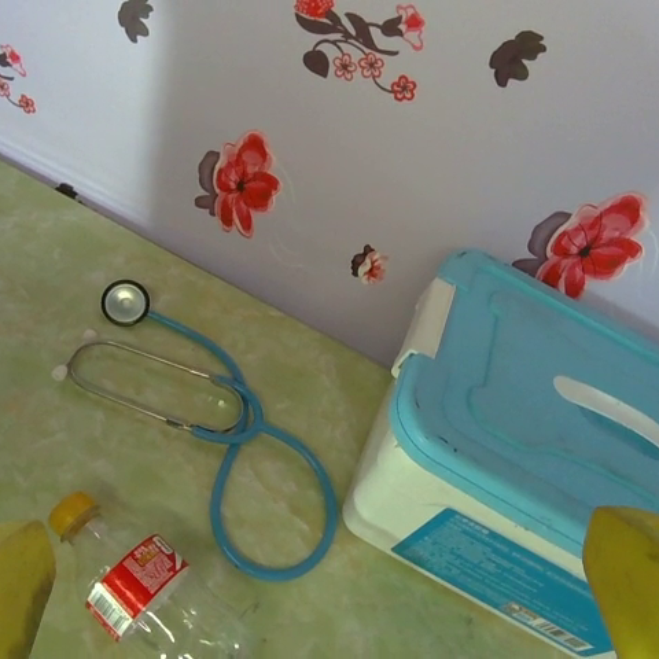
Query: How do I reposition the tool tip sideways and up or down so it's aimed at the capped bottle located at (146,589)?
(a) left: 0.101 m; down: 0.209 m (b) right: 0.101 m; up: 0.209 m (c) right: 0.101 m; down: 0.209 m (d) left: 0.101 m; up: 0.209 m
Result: a
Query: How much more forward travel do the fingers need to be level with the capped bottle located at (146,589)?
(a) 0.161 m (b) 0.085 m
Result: a
